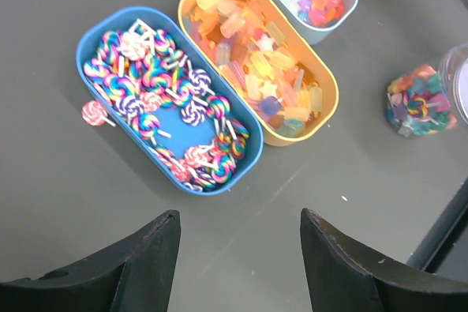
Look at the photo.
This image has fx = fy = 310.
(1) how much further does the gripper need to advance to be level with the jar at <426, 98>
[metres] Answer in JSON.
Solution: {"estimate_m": 0.216}
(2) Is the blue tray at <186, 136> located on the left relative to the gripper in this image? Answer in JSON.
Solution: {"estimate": true}
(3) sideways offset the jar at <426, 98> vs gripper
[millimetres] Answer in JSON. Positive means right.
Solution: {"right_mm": 214}
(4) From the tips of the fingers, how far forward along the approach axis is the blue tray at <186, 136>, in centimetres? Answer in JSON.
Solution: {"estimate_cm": 16.0}
